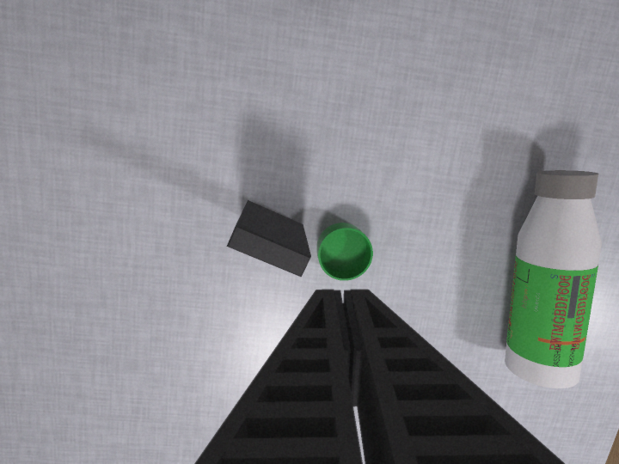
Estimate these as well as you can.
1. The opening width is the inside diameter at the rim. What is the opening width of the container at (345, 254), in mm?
31 millimetres.
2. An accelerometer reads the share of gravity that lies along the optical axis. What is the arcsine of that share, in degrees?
75°.
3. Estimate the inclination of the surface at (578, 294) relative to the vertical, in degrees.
90°.
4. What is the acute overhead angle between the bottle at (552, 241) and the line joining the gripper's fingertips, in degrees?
88°.
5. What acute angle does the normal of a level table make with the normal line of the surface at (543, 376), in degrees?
32°.
